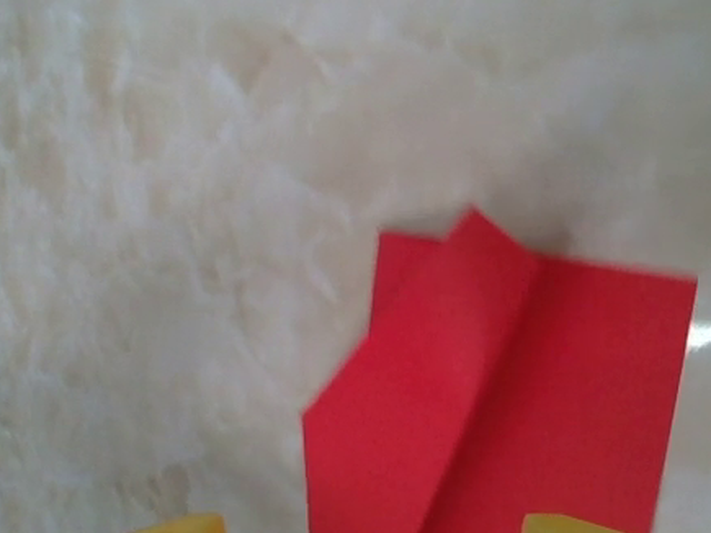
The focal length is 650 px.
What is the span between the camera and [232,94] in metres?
0.248

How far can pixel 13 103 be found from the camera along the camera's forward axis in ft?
1.307

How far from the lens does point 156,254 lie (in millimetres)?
289

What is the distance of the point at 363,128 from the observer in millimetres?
203

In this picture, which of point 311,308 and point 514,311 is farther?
point 311,308

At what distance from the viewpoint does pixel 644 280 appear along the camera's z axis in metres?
0.144

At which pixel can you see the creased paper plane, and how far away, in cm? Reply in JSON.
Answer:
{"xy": [502, 442], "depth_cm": 16.9}

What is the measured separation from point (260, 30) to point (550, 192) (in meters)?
0.131

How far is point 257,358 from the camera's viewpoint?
0.791 ft

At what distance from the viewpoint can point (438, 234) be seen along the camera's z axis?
0.184 metres

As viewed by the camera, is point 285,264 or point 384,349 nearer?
point 384,349

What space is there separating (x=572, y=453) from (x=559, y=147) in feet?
0.249

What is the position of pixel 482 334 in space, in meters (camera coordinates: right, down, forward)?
(0.034, 0.018, 0.169)

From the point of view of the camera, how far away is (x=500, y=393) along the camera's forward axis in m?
0.169

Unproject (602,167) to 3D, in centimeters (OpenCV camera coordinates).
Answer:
(5.8, -2.3, 15.1)

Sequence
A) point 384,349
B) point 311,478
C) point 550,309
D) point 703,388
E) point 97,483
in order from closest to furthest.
1. point 703,388
2. point 550,309
3. point 384,349
4. point 311,478
5. point 97,483

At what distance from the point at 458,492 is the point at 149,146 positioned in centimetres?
20.3

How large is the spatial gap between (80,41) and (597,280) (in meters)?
0.294
